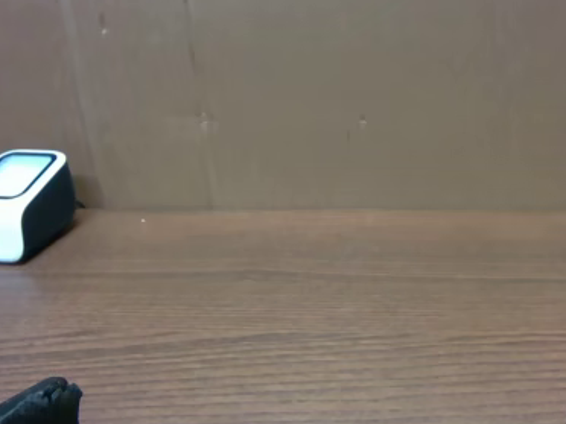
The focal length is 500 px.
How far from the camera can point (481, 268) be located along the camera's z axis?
0.483m

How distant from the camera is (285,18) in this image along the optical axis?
0.556m

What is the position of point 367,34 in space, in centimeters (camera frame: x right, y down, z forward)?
(9.5, -19.9, 55.0)

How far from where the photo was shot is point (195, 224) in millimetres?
622

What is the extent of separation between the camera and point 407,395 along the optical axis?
333mm

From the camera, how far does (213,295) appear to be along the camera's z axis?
0.469m

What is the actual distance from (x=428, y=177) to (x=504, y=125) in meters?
0.109

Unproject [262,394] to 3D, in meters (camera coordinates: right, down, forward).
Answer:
(-0.014, 0.129, 0.347)

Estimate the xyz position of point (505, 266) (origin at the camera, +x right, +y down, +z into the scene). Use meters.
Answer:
(0.227, 0.056, 0.480)

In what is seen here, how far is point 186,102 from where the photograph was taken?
2.001 feet

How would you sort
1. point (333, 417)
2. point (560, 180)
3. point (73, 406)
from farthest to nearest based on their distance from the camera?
point (560, 180), point (333, 417), point (73, 406)

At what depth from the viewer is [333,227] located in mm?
591

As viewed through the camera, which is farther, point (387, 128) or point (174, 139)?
point (174, 139)

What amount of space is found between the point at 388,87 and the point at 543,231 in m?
0.248

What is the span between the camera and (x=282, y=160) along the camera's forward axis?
2.045 ft

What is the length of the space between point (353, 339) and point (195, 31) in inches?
15.32

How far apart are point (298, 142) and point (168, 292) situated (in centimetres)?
24.5

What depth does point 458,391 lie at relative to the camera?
0.333m

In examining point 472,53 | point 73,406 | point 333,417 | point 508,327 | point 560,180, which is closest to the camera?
point 73,406

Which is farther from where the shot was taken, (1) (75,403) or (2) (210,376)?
(2) (210,376)

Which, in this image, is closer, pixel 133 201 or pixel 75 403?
pixel 75 403

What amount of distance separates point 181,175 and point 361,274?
0.285 meters

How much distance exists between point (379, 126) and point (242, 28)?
19.3 centimetres
